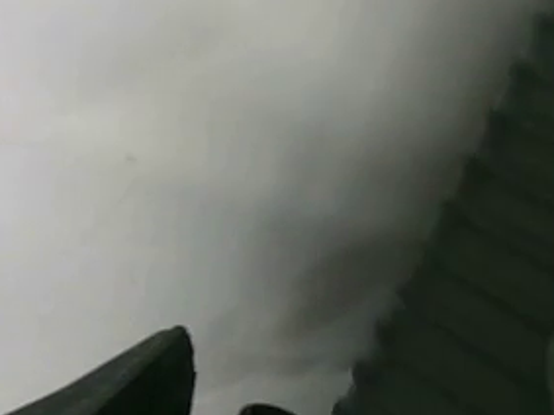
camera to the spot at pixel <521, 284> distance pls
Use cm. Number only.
28.4
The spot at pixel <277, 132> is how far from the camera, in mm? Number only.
372
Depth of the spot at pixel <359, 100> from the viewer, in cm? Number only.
41.1
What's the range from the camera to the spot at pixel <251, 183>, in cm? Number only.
37.4
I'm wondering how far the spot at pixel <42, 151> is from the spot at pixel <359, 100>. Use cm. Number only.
18.1
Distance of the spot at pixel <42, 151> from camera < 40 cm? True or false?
true
